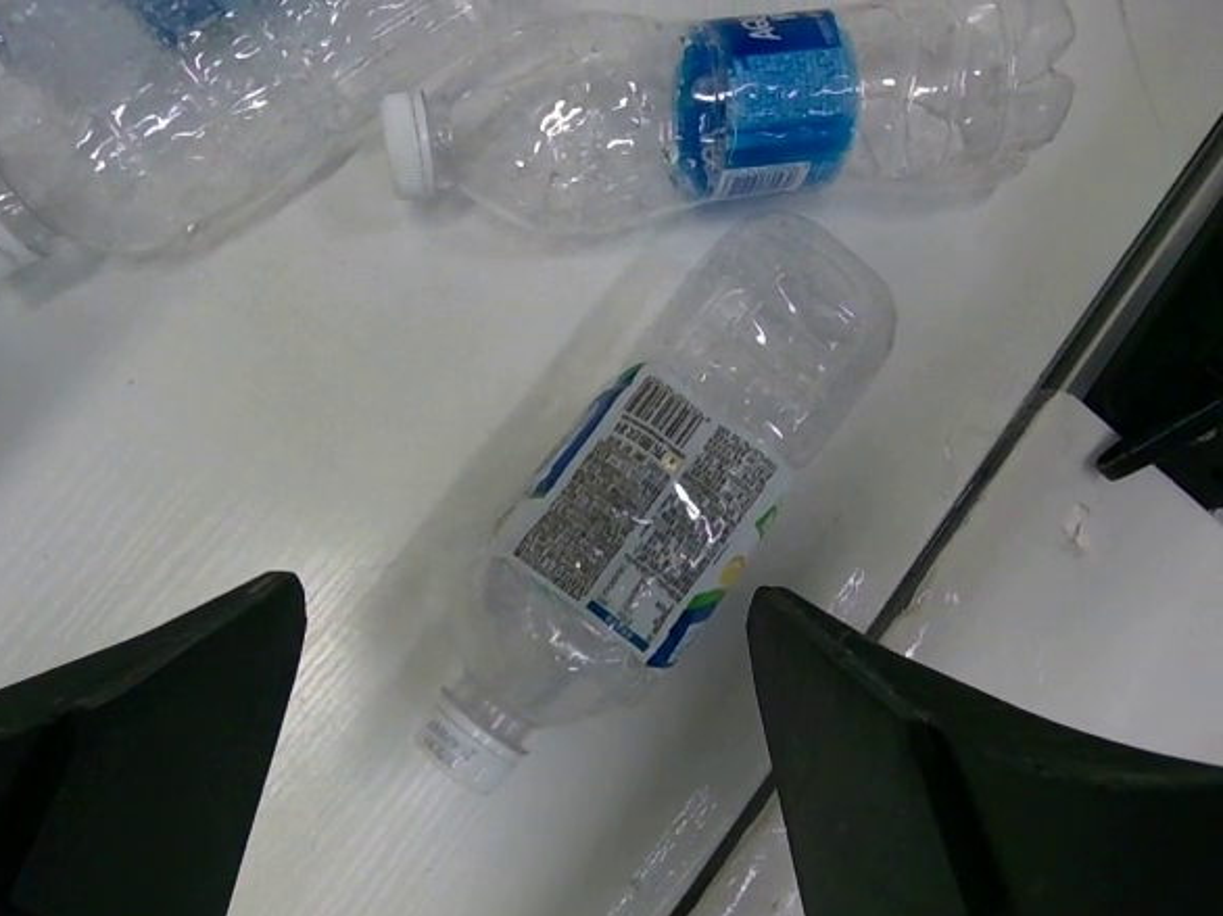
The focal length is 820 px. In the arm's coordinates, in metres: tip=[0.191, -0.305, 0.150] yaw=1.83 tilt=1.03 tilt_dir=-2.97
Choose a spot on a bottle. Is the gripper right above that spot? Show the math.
Bottle: at (635, 526)
Where the gripper would land: (494, 609)
Offset right in the image: about 0.037 m
Offset up in the image: about 0.023 m
Image right, in the arm's axes = (cos(yaw), sin(yaw)) = (cos(1.83), sin(1.83)) = (-0.256, 0.967)
Image up, in the arm's axes = (-sin(yaw), cos(yaw)) = (-0.967, -0.256)
Move = offset right * image right + offset up * image up = 0.037 * (-0.256, 0.967) + 0.023 * (-0.967, -0.256) = (-0.032, 0.030) m
Target = tip + move = (0.191, -0.305) + (-0.032, 0.030) = (0.159, -0.275) m
Length of the move = sqrt((-0.032)^2 + 0.030^2) = 0.044 m
Lined up (within 0.02 m)? 0.044 >= 0.02, so no
